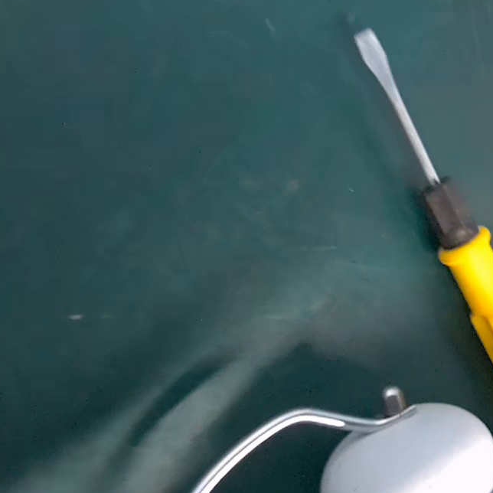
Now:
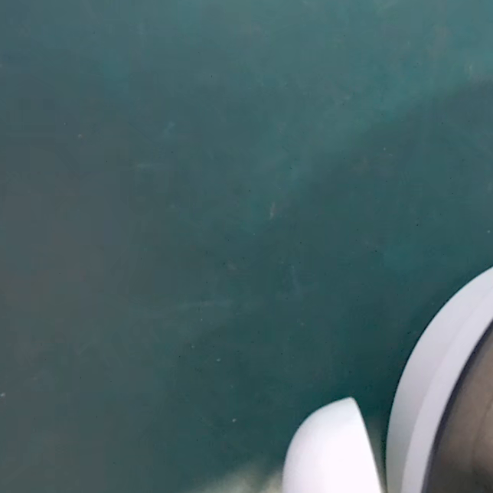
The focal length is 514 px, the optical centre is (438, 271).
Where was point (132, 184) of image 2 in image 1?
out of view
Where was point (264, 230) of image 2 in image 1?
out of view
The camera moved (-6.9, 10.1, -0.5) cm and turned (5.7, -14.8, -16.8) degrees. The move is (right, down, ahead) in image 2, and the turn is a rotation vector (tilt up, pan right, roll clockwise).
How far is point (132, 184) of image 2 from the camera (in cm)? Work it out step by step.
Match in image 1: out of view, so can't triangulate
Estimated depth ≈ 11.6 cm
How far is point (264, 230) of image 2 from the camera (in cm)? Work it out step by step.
Match in image 1: out of view, so can't triangulate
Estimated depth ≈ 12.5 cm
